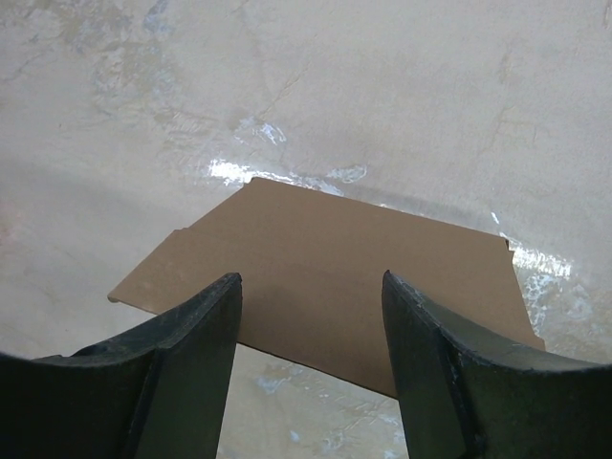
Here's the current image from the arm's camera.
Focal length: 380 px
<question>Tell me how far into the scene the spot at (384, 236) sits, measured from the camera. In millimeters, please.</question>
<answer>233 millimeters</answer>
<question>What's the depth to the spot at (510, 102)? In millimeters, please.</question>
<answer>286 millimeters</answer>
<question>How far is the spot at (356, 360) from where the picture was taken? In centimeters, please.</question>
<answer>15.0 centimeters</answer>
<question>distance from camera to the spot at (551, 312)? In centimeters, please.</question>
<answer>27.4 centimeters</answer>
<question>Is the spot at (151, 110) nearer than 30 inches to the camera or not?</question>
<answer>yes</answer>
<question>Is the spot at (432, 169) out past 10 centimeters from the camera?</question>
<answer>yes</answer>
